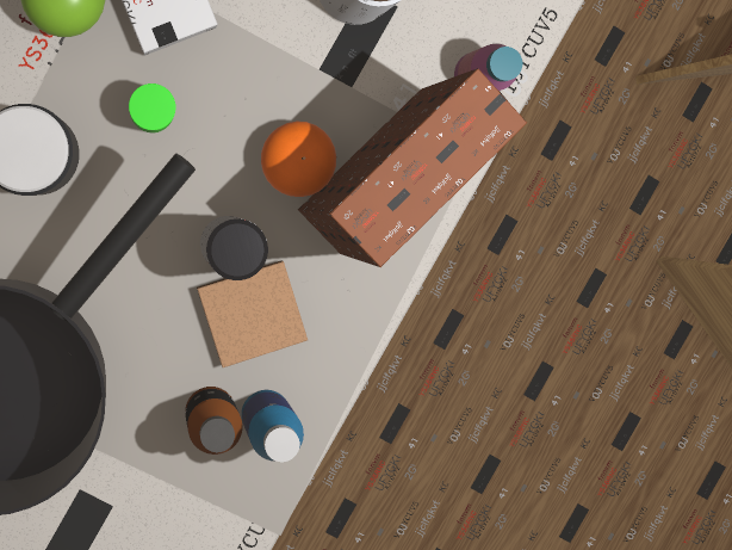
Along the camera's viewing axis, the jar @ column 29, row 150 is 3.5 ft out.
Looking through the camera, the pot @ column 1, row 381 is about 3.9 ft away.
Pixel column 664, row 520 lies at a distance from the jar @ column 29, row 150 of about 5.1 ft.
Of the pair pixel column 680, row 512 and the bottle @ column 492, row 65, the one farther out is pixel column 680, row 512.
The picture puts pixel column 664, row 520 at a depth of 7.5 ft.
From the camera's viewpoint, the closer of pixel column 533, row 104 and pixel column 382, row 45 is pixel column 382, row 45.
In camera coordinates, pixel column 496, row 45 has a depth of 3.9 ft.
